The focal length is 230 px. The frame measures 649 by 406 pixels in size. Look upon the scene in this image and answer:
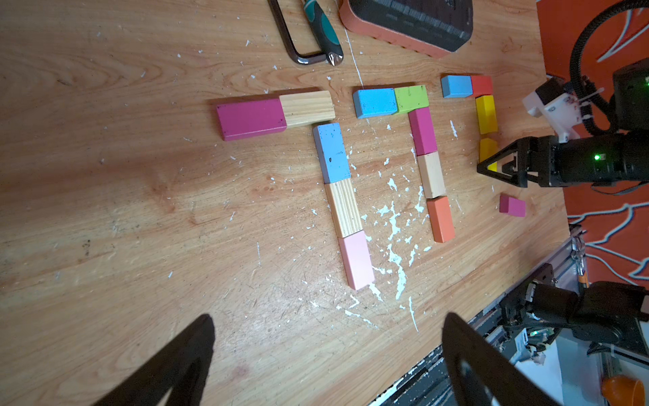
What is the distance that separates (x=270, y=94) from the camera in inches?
9.37

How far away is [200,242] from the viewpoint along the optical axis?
0.675 ft

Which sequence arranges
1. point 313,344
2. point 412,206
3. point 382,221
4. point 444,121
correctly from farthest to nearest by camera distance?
point 444,121, point 412,206, point 382,221, point 313,344

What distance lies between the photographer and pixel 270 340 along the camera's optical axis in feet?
0.76

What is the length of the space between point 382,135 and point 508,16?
1.395ft

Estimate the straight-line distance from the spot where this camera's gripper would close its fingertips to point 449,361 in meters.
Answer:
0.05

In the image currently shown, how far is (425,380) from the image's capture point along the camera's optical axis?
0.33 metres

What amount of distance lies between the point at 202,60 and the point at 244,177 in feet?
0.35

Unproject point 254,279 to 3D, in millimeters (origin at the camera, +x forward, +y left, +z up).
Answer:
(225, 73, -78)

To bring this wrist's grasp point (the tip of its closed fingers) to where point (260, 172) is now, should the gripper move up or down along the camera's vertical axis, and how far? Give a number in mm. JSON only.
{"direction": "up", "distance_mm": 74}

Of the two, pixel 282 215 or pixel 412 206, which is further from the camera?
pixel 412 206

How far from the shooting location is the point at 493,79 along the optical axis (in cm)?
42.7

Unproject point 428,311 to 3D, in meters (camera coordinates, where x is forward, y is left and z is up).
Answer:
(0.332, -0.148, -0.157)

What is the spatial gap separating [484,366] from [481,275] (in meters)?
0.40

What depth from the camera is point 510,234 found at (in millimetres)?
434

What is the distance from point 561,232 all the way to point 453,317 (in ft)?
2.21

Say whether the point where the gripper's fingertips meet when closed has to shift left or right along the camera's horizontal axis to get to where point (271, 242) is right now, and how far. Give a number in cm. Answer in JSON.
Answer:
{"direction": "left", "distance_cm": 5.8}

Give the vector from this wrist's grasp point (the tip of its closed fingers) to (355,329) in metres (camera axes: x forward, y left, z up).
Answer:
(0.180, -0.033, -0.100)

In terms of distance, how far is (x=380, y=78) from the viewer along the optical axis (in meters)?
0.30

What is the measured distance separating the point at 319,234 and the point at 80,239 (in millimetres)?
198

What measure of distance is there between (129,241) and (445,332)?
0.23 meters

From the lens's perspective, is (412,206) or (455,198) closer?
(412,206)

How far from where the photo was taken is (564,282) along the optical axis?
53.1cm

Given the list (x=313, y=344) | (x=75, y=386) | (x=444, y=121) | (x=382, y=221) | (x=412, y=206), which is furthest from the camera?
(x=444, y=121)

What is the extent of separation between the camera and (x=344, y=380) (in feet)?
0.88

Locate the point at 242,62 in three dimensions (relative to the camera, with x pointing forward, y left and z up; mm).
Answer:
(226, 85, 125)

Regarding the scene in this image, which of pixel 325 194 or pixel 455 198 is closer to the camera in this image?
pixel 325 194
